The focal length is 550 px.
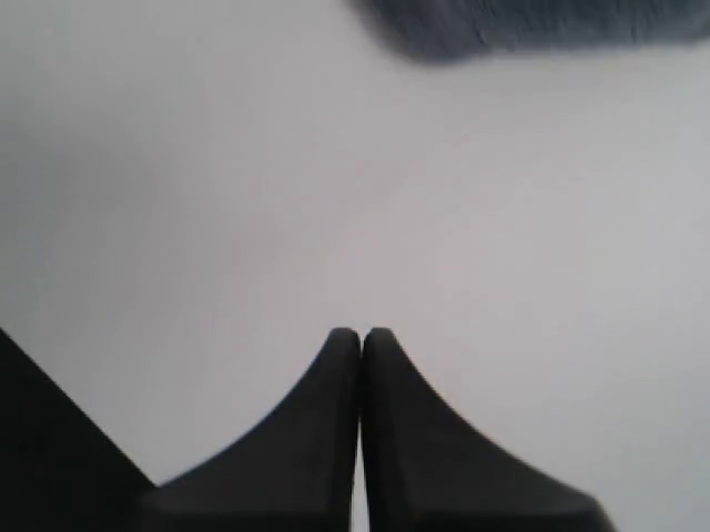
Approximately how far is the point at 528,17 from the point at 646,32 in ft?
0.143

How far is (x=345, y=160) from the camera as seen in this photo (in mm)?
234

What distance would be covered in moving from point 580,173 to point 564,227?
23 mm

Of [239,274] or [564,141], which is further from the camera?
[239,274]

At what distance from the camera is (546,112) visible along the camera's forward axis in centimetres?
21.9

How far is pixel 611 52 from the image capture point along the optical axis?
0.696 ft

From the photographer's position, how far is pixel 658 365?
22.9 cm

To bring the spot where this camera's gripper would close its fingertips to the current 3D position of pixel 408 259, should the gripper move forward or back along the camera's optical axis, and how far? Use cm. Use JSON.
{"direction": "forward", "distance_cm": 11.7}

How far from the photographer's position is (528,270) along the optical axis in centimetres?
23.0

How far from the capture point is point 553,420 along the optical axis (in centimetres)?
24.0

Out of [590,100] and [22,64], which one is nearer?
[590,100]

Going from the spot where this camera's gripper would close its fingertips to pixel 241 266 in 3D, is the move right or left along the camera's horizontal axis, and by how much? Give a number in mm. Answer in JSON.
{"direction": "left", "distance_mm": 53}

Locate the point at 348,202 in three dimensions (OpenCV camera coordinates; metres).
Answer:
(-0.002, -0.019, 0.237)

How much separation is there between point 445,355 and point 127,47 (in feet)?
0.630

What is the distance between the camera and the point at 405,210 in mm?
234

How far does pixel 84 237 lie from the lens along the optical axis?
25.6 cm

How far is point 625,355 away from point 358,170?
0.136 metres

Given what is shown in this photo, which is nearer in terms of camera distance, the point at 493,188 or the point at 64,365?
the point at 493,188

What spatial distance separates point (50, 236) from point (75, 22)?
0.097 metres

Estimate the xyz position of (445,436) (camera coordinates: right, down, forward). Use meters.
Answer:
(0.012, 0.026, 0.073)

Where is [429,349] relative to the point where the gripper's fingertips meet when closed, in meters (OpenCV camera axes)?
(0.032, 0.013, 0.122)

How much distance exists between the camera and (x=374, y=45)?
224 mm

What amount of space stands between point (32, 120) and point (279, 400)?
17.0 cm

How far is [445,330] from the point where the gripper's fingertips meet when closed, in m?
0.126

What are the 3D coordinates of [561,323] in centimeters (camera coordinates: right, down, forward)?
(8.8, 3.3, 23.2)
